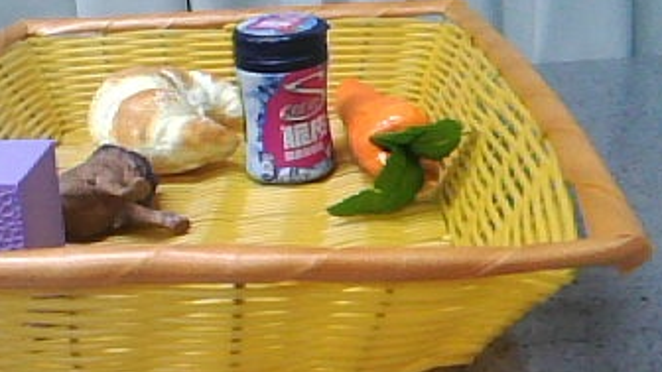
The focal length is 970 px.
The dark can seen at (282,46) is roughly 4 cm across.
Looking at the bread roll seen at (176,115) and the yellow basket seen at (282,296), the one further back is the bread roll.
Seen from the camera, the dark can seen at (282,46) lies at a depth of 47 cm.
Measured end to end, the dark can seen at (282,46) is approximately 9 cm.
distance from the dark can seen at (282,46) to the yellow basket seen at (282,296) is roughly 24 cm
